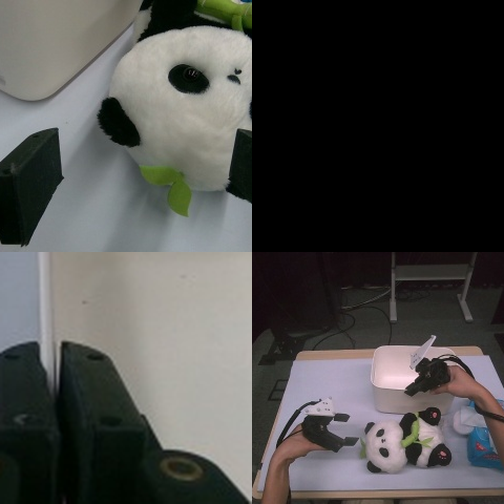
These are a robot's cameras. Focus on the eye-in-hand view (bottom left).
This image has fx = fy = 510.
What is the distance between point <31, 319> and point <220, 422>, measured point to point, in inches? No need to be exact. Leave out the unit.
4
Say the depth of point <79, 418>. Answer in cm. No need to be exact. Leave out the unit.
8
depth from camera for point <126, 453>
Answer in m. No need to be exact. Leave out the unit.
0.08
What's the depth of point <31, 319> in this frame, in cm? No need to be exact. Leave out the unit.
25
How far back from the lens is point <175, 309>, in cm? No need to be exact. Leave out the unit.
25
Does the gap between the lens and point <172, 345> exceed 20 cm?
yes
